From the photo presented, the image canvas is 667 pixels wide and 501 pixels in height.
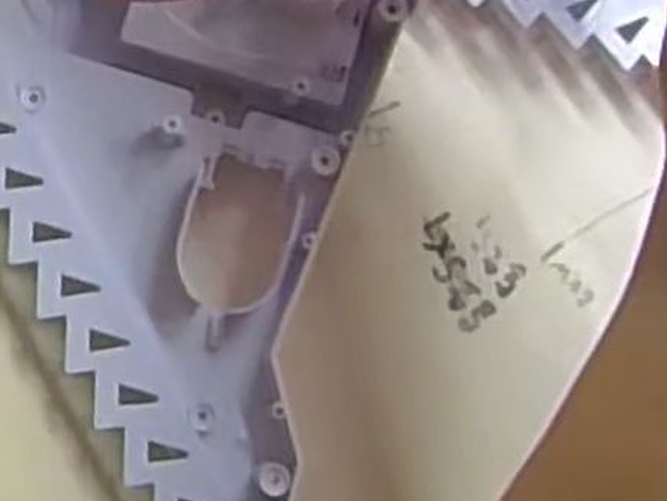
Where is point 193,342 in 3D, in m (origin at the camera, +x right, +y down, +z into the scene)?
(-0.034, 0.023, 0.280)

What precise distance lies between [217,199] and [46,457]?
7.8 cm

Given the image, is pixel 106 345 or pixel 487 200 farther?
pixel 487 200

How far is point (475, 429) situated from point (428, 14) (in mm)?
115

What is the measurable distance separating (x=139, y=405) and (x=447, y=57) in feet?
0.430

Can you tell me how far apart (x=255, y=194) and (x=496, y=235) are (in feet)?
0.217

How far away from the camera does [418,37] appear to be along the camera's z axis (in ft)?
1.068

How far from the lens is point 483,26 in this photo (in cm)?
33.1

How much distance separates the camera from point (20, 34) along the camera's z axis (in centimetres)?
27.8

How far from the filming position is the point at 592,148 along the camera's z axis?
33.0 centimetres

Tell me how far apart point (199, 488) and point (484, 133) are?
12.5 cm

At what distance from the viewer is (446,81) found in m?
0.325

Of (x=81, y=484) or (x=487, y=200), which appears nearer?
(x=81, y=484)

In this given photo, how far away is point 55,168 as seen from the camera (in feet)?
0.907

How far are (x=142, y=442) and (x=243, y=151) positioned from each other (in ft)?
0.250

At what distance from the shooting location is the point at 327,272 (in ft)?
0.999

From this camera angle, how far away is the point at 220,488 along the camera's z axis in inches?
10.87

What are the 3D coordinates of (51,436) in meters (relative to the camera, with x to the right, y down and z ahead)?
(-0.069, 0.046, 0.279)

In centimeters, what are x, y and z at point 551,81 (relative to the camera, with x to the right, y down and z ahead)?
(6.0, -4.8, 33.2)

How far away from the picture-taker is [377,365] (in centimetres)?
30.0
